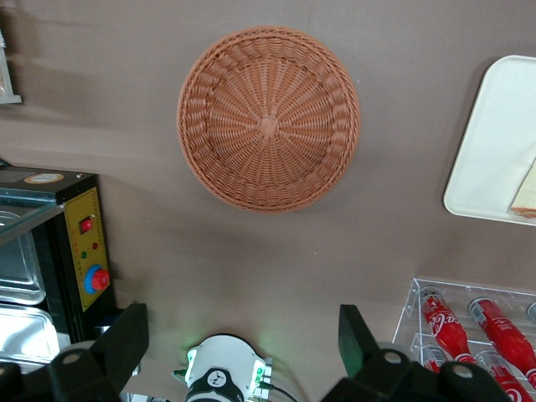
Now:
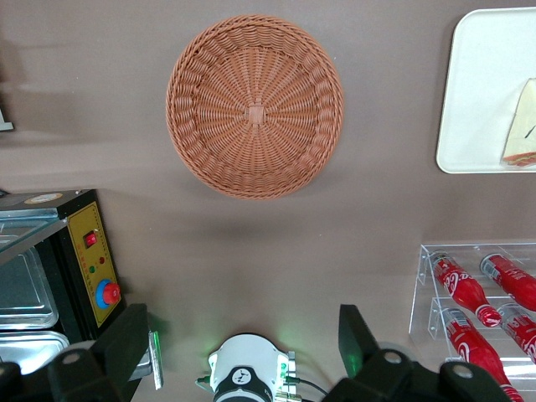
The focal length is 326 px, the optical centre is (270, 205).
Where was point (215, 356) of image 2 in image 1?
[195, 351]
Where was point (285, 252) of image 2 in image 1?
[277, 264]
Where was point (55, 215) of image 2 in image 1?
[53, 200]
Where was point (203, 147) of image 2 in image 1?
[211, 151]
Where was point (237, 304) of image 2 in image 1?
[223, 306]
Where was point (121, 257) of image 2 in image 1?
[114, 244]
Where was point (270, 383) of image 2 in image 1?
[243, 388]
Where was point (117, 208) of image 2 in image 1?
[117, 196]
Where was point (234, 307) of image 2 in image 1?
[219, 308]
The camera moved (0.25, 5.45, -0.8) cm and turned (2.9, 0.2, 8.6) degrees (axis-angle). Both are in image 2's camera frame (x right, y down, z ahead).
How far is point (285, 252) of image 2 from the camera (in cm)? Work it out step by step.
In image 1: (277, 264)
Lens distortion: small
Without the rotation = (277, 264) rotated by (-2.9, -0.2, -8.6) degrees = (286, 279)
Disparity in y = 279 - 252 = 27 px
Pixels from centre = 279 - 205 = 74 px
Depth = (focal length * move down - pixels from centre * move ahead) / disparity = (326 * 5.45 - 74 * (-0.8)) / 27 = (1776.7 - (-59.2)) / 27 = 1835.9 / 27 = 68.0 cm
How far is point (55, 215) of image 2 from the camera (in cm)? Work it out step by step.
In image 1: (53, 200)
Lens distortion: small
Without the rotation = (53, 200) rotated by (-2.9, -0.2, -8.6) degrees = (54, 249)
Disparity in y = 249 - 215 = 34 px
Pixels from centre = 249 - 205 = 44 px
Depth = (focal length * move down - pixels from centre * move ahead) / disparity = (326 * 5.45 - 44 * (-0.8)) / 34 = (1776.7 - (-35.2)) / 34 = 1811.9 / 34 = 53.3 cm
